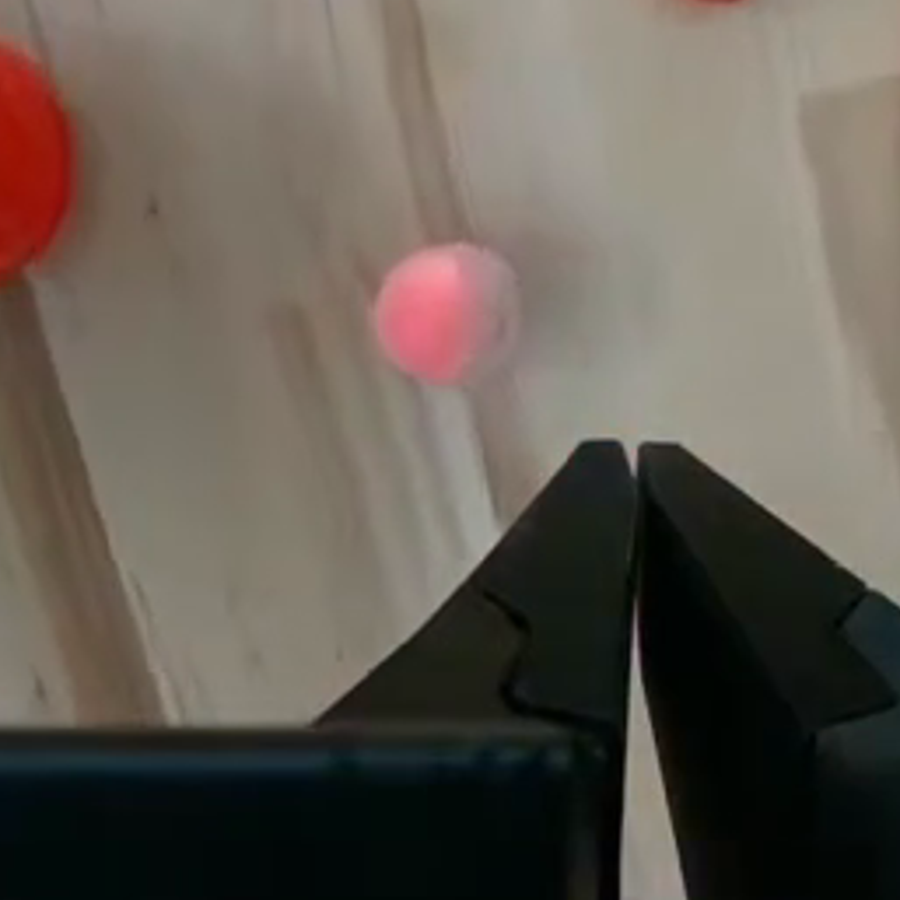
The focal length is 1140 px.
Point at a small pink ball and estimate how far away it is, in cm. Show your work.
Location: (442, 313)
Opposite edges: (372, 315), (516, 315)
Size in pixels = 516 − 372 = 144 px
True size ≈ 3.1 cm
Distance = focal length × true size / size in pixels = 1140 × 3.1 / 144 = 24.5 cm
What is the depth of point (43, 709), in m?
0.26
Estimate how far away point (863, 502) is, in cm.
28.8
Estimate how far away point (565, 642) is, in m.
0.07
